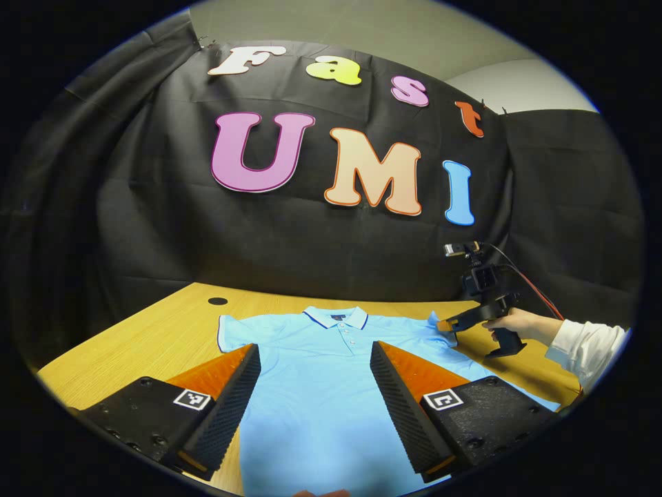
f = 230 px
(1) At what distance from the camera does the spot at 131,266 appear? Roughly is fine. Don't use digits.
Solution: fifty-two centimetres
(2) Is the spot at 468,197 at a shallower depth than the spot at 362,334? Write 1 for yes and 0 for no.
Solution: 0
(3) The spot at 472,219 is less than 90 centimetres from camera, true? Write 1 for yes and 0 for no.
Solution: 1
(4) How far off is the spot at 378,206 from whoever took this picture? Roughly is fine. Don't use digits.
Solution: sixty-six centimetres
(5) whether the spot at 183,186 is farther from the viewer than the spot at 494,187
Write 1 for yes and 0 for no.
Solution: 0
